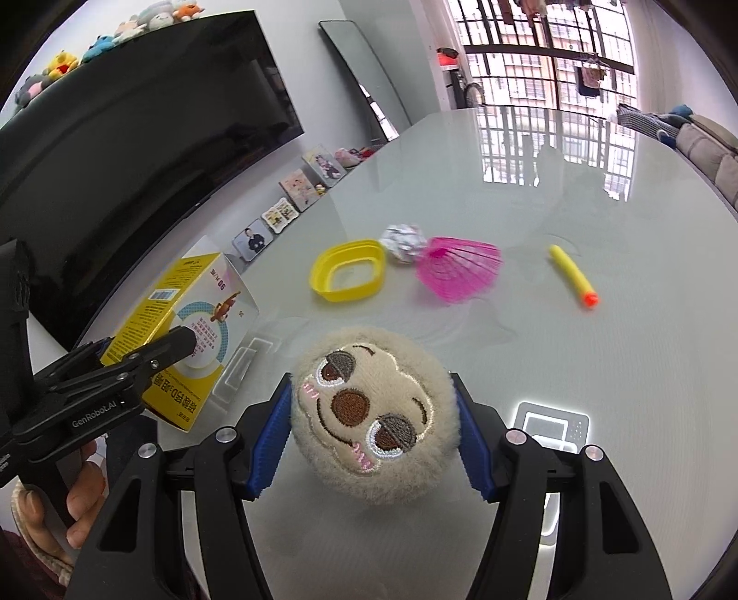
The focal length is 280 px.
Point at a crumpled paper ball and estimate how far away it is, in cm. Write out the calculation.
Location: (403, 240)
Edges: (391, 256), (415, 226)
Size in pixels = √((415 - 391)² + (256 - 226)²) = 38 px
True size ≈ 3.7 cm
Depth = focal length · true size / size in pixels = 280 · 3.7 / 38 = 27.3 cm
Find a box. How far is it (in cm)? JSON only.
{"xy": [185, 304], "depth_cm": 15.6}
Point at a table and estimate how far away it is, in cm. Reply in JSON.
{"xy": [598, 369], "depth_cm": 14.7}
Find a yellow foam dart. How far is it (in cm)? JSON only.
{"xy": [573, 274], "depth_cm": 19.1}
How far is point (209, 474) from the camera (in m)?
0.056
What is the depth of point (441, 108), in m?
1.720
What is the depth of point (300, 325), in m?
0.257
